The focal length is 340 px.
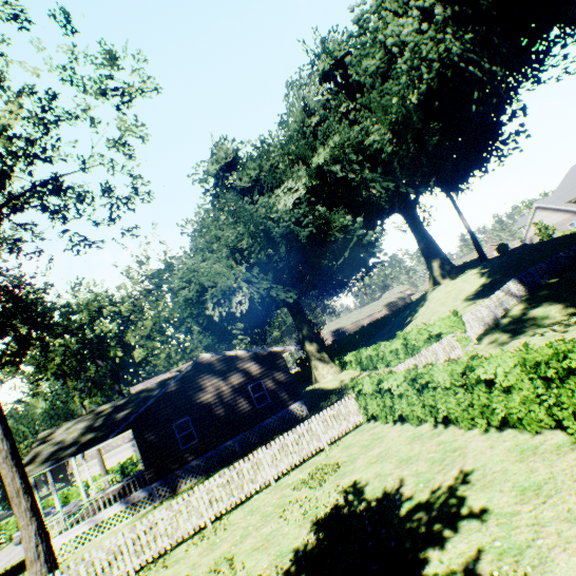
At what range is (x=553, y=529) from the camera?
504cm

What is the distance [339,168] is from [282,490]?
2274 centimetres

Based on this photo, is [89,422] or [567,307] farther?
[89,422]

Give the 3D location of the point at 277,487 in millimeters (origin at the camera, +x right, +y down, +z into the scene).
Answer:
(-320, 7279, 12788)

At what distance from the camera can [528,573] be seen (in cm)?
461

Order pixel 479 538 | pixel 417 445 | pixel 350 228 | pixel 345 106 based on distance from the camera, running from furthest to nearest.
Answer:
pixel 345 106 → pixel 350 228 → pixel 417 445 → pixel 479 538

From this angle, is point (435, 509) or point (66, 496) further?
point (66, 496)

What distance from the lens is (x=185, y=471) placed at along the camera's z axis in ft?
68.9

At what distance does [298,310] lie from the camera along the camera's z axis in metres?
35.4

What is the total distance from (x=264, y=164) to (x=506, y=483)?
2846 centimetres

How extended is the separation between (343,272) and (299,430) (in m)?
18.7

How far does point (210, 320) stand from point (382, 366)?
17918 millimetres

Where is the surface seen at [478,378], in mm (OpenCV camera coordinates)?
(4871, 2278, 8439)

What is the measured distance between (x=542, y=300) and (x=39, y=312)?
91.8ft

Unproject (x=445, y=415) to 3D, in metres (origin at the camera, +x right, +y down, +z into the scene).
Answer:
(5.14, 4.10, 10.87)

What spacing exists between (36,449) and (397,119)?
3264 centimetres

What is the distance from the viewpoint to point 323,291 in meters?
30.9

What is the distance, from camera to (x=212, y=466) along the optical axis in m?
21.4

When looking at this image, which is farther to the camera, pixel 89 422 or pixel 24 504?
pixel 89 422

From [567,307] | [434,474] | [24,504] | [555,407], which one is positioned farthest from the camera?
[567,307]

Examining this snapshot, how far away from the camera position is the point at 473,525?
596 centimetres

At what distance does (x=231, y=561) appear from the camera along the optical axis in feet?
29.8

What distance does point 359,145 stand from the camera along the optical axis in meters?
33.5
